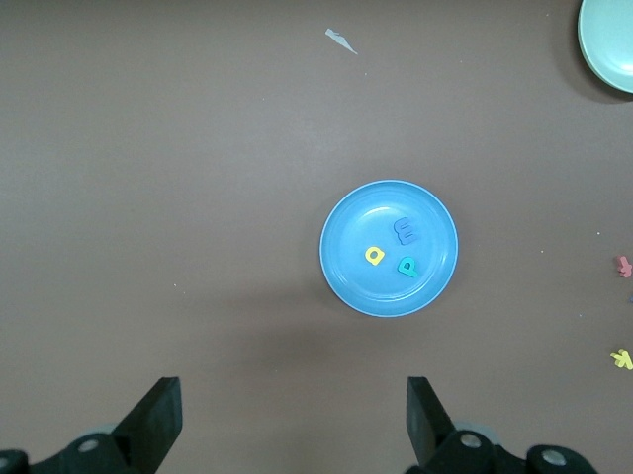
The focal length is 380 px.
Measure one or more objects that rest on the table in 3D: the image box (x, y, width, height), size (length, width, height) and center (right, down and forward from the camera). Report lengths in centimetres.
- blue plate: [319, 181, 139, 136], [19.2, 19.1, 2.1], [10.5, 1.7, 56.0] cm

